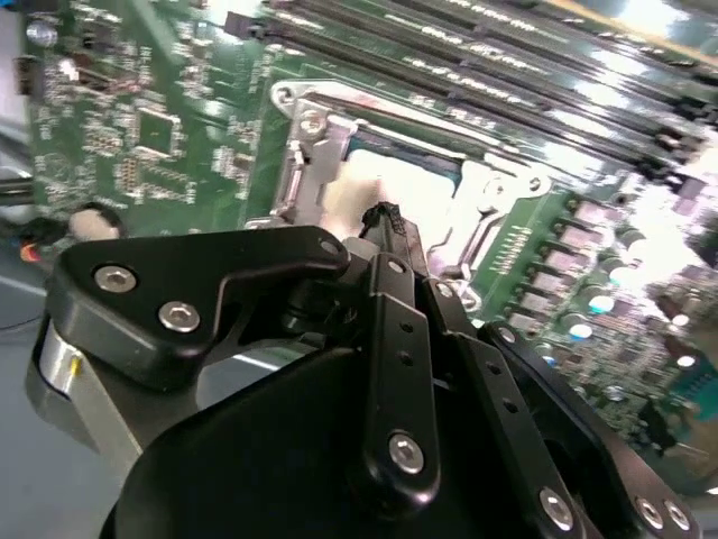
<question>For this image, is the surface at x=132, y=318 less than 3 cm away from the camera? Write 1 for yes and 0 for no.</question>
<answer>0</answer>
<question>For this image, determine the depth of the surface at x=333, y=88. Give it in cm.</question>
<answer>About 15.2 cm.</answer>
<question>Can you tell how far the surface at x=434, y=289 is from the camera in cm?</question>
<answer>About 12.7 cm.</answer>
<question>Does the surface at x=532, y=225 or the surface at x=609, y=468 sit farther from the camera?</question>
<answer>The surface at x=532, y=225.</answer>
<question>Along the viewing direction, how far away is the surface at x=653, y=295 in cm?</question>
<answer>About 17.9 cm.</answer>
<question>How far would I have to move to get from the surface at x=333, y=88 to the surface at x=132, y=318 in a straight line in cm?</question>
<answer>About 11.1 cm.</answer>
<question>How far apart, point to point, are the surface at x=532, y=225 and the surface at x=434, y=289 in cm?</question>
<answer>About 6.6 cm.</answer>
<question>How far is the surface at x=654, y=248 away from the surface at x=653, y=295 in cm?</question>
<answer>About 2.2 cm.</answer>
